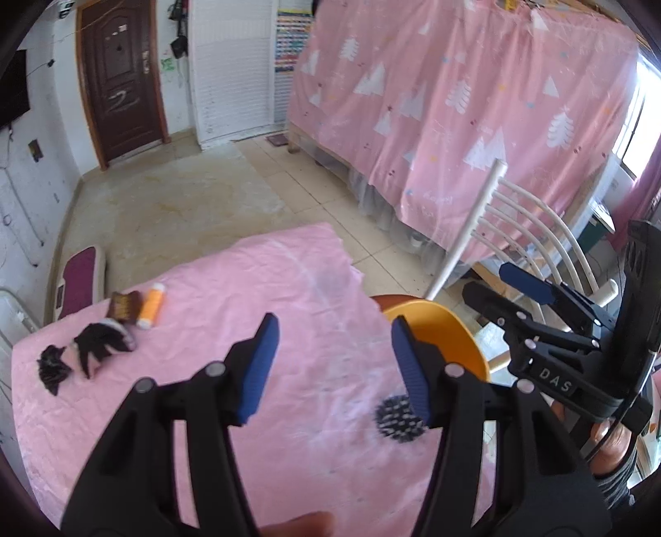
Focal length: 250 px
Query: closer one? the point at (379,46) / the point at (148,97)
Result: The point at (379,46) is the nearer one.
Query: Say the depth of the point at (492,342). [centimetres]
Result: About 104.5 cm.
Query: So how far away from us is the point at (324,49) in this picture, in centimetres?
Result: Estimated at 125.8 cm.
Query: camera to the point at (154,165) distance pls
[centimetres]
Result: 180.6 cm.
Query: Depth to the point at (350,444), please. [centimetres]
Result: Roughly 17.1 cm.
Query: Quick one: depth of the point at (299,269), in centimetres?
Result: About 28.4 cm.
